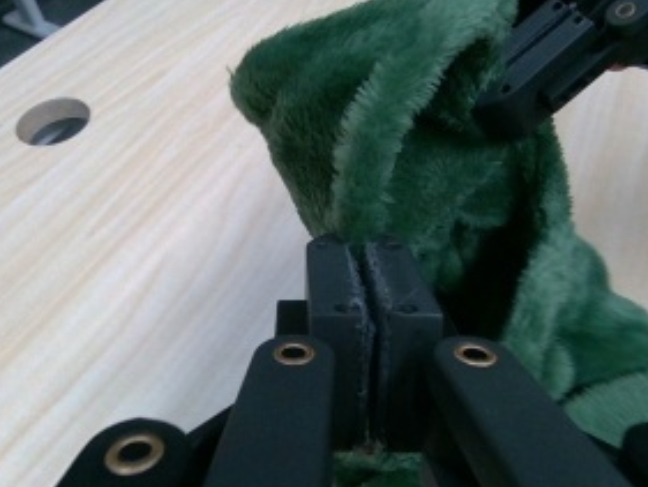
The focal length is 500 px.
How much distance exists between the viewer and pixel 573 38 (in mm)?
147

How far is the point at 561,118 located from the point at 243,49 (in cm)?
23.5

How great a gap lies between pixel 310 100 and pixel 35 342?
205 mm

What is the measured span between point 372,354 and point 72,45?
411 mm

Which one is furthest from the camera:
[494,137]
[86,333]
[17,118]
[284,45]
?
[17,118]

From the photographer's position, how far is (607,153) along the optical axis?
1.047ft

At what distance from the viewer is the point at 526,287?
143mm

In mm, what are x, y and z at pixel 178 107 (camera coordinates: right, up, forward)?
(-101, 95, 345)

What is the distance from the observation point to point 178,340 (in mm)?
242

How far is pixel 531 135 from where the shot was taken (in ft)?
0.54

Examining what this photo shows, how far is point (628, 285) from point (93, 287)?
279 millimetres

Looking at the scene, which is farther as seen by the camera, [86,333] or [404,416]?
[86,333]

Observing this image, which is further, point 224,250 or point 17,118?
point 17,118

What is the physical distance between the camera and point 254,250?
27.3 centimetres

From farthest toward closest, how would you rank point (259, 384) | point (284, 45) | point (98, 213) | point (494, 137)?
point (98, 213), point (494, 137), point (284, 45), point (259, 384)

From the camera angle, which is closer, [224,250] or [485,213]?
[485,213]

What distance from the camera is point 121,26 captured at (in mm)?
404

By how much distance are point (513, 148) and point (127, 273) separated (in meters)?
0.20

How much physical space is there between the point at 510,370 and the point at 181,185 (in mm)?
264

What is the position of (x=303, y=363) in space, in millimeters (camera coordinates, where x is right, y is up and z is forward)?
(-3, -17, 69)

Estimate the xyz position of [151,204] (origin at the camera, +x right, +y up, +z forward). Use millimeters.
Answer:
(-102, 23, 293)

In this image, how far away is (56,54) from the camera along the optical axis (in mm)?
384

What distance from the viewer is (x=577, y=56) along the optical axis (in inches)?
5.93
